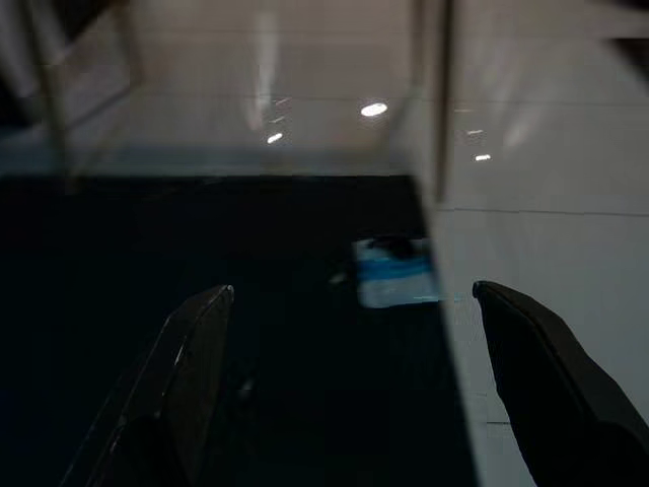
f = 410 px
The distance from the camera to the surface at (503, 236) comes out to ninety-nine centimetres.
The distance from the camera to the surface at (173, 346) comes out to eight centimetres.
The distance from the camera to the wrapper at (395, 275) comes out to ninety-one centimetres.
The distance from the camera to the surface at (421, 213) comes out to one hundred four centimetres.
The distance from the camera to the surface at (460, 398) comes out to seventy-four centimetres.
